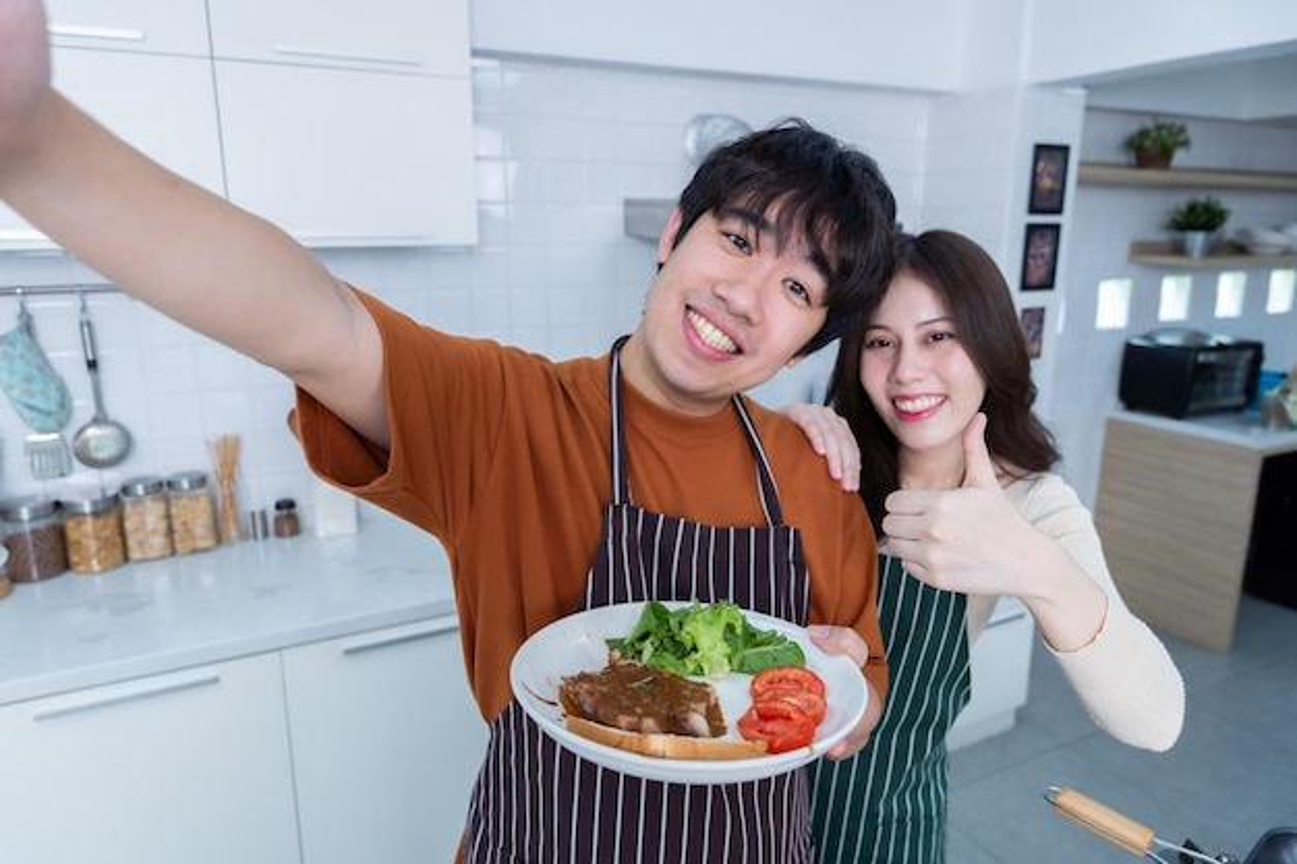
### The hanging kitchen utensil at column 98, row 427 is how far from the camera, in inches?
approximately 65.1 inches

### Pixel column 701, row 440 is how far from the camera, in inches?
approximately 37.3 inches

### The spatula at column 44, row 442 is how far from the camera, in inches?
approximately 62.9 inches

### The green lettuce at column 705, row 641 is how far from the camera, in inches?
approximately 34.0 inches

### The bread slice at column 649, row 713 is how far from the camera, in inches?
approximately 31.2 inches

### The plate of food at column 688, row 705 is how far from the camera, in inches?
approximately 32.5 inches

